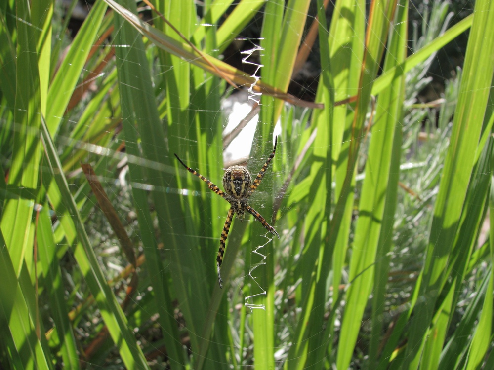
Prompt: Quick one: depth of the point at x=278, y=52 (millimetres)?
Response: 130

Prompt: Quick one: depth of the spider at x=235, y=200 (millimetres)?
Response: 161

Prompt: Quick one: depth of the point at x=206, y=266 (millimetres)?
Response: 130

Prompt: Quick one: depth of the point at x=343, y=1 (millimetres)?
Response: 126

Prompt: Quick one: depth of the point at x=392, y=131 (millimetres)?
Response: 129

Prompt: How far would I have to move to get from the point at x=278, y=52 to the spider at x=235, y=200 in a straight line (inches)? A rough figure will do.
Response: 2

